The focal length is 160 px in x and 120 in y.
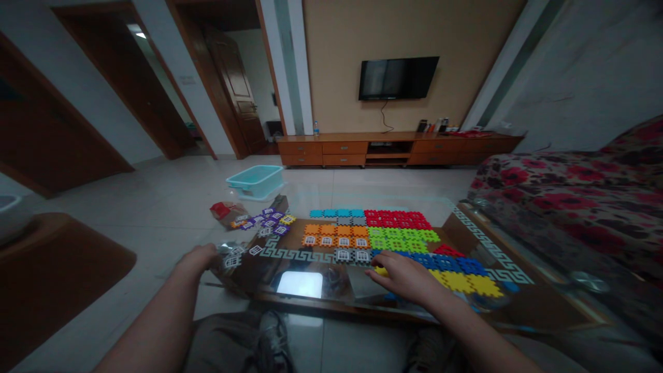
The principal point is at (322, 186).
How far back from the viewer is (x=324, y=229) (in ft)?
1.832

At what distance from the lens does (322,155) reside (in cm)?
190.2

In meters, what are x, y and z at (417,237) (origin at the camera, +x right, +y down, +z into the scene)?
(0.301, 0.216, 0.508)

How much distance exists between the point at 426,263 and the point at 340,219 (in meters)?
0.294

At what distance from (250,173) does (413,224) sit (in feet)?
2.590

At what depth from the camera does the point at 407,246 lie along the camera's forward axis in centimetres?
47.7

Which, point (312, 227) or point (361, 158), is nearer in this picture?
point (312, 227)

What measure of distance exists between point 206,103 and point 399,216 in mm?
2676

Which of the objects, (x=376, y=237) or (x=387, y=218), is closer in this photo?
(x=376, y=237)

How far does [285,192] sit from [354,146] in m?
1.498

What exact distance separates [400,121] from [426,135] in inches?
17.18

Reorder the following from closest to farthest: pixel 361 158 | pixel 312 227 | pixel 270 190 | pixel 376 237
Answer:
1. pixel 376 237
2. pixel 312 227
3. pixel 270 190
4. pixel 361 158

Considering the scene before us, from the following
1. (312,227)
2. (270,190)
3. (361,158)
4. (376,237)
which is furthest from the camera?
(361,158)

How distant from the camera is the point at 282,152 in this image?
1898mm

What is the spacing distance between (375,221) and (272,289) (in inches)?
22.91

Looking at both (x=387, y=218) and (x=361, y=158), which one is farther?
(x=361, y=158)

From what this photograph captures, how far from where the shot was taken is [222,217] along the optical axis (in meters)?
1.135

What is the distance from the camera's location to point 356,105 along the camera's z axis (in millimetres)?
1862

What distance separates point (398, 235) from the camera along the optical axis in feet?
1.699

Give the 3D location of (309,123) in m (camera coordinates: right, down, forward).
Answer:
(-0.169, -1.037, 2.039)

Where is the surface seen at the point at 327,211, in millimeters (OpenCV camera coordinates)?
(17, 138, 652)

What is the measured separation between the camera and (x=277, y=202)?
0.877m

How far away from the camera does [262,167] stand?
2.911 ft
